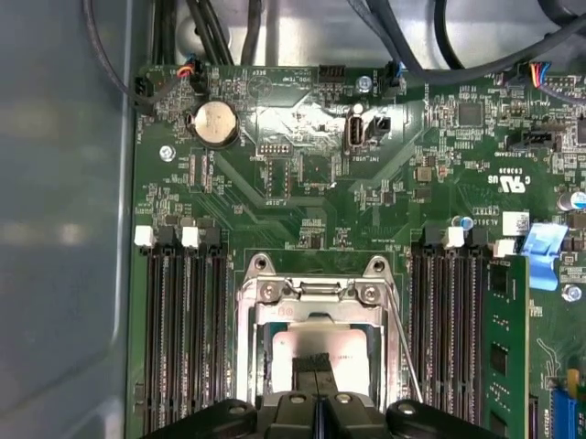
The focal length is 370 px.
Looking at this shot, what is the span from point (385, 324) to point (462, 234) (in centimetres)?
5.3

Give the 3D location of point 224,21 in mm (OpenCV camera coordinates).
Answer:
(-36, -110, 196)

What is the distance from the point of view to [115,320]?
164mm

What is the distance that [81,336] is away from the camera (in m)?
0.139

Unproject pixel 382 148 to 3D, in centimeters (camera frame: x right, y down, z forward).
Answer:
(4.4, -3.6, 17.5)

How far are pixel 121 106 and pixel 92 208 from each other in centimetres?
5.2

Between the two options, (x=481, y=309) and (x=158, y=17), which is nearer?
(x=481, y=309)

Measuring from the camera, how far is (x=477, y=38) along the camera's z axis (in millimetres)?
190

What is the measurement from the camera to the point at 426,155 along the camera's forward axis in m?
0.175

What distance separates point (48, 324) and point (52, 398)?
0.086ft

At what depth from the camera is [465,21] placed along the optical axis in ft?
0.626

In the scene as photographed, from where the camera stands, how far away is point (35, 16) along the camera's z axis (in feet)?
0.369

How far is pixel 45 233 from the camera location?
118 millimetres

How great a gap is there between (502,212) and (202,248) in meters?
0.143

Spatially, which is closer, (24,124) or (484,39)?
(24,124)

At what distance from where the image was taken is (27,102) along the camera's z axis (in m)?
0.109

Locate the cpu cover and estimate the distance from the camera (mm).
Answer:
(248, 339), 169 mm

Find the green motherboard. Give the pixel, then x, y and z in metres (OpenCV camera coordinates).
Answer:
[302, 183], at (0.006, -0.019, 0.174)

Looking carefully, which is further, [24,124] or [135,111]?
[135,111]
